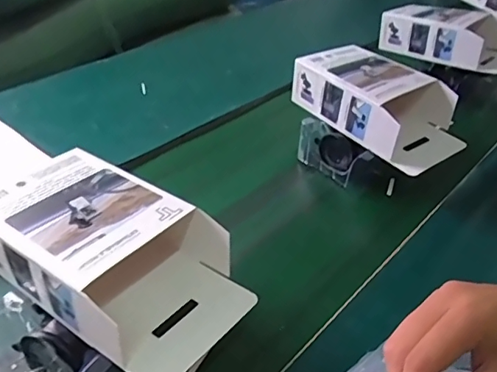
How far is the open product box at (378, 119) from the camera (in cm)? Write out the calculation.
Opposite edges: (307, 55), (460, 151)
True size ≈ 28.3 cm
Size in pixels = √((460 − 307)² + (151 − 55)²) = 181 px
Focal length ≈ 510 px
Distance from the camera = focal length × true size / size in pixels = 510 × 28.3 / 181 = 79.7 cm
